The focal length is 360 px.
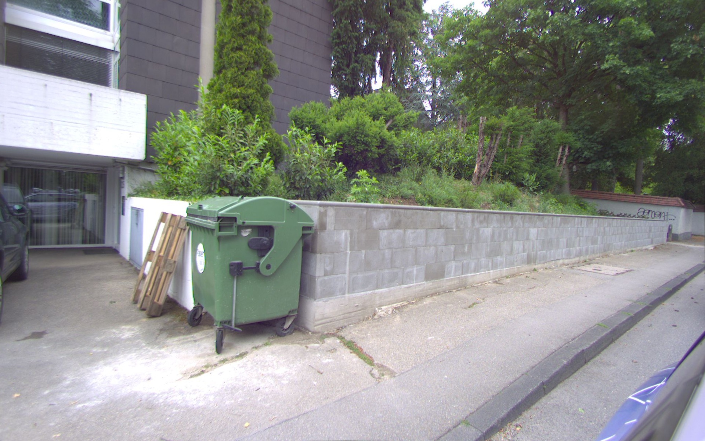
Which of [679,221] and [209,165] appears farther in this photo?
[679,221]

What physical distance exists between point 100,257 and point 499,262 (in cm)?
827

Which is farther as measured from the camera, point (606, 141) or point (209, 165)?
point (606, 141)

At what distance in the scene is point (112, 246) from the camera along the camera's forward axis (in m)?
9.57

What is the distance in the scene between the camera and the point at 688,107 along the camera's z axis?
14128 mm

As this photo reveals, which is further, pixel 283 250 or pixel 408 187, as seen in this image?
pixel 408 187

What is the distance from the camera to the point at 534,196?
43.1ft

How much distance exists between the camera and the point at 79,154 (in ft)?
23.8

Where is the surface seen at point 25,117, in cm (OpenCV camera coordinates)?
(-572, -168, 646)

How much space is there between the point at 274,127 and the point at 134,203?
3600mm

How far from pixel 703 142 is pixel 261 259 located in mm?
28070

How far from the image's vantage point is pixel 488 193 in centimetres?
1043

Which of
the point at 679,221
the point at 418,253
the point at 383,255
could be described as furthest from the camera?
the point at 679,221

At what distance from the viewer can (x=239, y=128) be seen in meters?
5.31

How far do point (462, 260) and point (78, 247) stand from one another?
9168 mm

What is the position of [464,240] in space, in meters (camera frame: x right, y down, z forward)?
(1.91, 0.39, 5.96)

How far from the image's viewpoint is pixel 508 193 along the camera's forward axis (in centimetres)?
1011

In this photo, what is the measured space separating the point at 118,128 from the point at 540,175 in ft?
44.8

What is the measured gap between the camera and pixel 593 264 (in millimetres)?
9189

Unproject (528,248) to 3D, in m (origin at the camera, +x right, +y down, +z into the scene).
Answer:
(3.73, 0.64, 7.53)

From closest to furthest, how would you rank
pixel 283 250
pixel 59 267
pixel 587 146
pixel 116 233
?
pixel 283 250, pixel 59 267, pixel 116 233, pixel 587 146

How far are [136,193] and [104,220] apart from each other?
3257 millimetres

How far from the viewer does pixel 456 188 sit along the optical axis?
949cm
